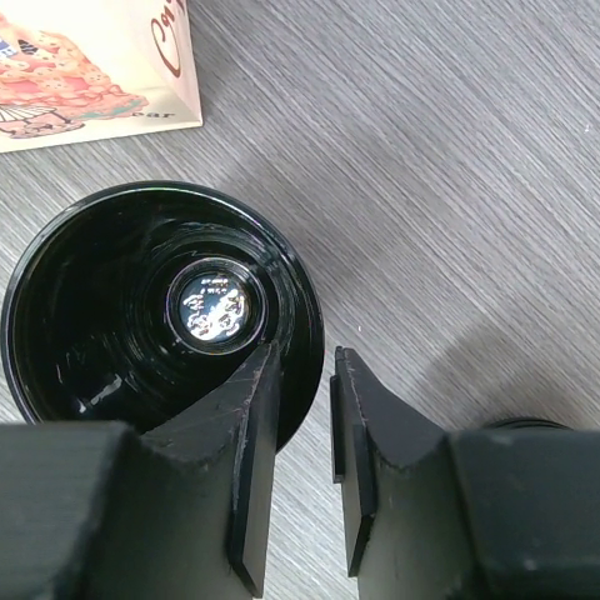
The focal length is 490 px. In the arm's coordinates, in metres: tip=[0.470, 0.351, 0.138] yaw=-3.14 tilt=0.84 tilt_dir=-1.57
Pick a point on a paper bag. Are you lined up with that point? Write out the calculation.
Paper bag: at (15, 74)
Going straight down, the gripper lands at: (307, 352)
Offset right in the picture ≈ -0.107 m
Offset up in the picture ≈ 0.097 m
Picture right, in the arm's axes = (cos(yaw), sin(yaw)) = (cos(-3.14), sin(-3.14)) = (-1.000, -0.002)
Picture up, in the arm's axes = (-sin(yaw), cos(yaw)) = (0.002, -1.000)
Move = offset right * picture right + offset up * picture up = -0.107 * (-1.000, -0.002) + 0.097 * (0.002, -1.000) = (0.107, -0.097) m
New position = tip + move = (0.470, 0.351) + (0.107, -0.097) = (0.577, 0.254) m
Length of the move = sqrt(0.107^2 + (-0.097)^2) = 0.144 m
Lined up (within 0.02 m)? 0.144 >= 0.02, so no
